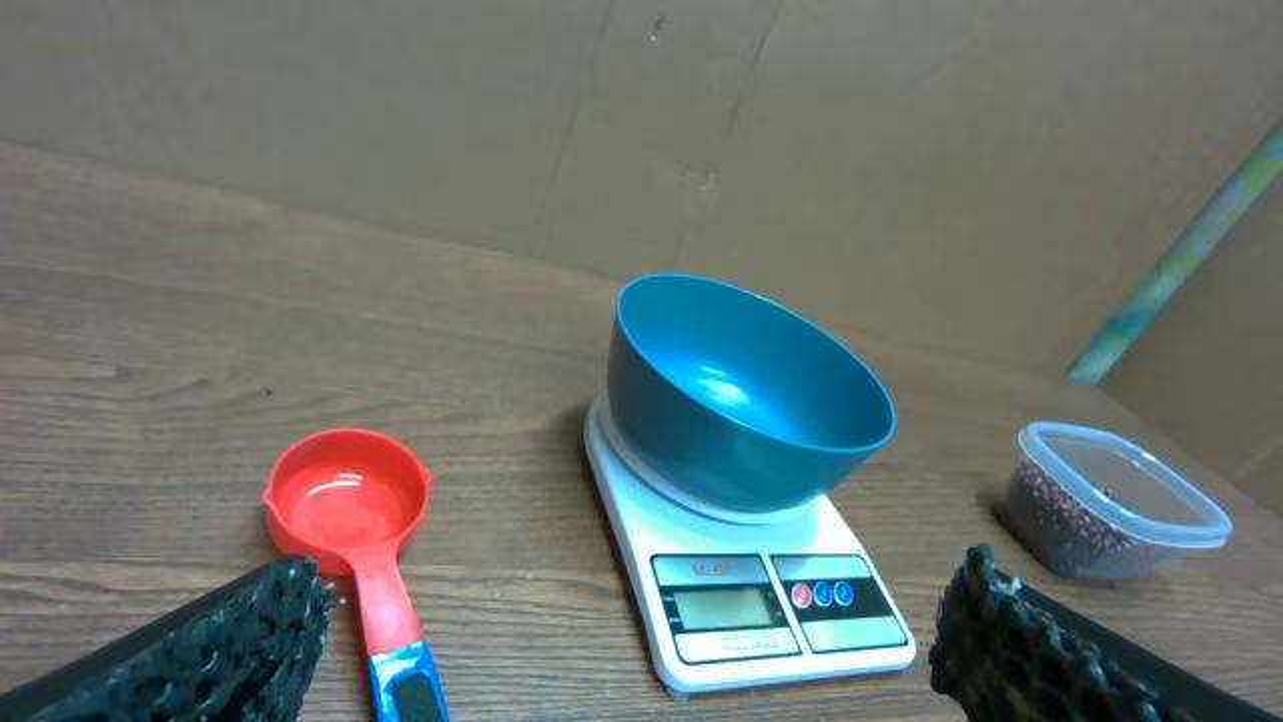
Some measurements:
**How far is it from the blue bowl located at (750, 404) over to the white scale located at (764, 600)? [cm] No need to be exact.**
~15 centimeters.

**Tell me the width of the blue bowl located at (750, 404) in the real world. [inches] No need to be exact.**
~5 inches.

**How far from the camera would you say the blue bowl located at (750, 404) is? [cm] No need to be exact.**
~45 centimeters.

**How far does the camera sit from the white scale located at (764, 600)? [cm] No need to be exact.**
~33 centimeters.

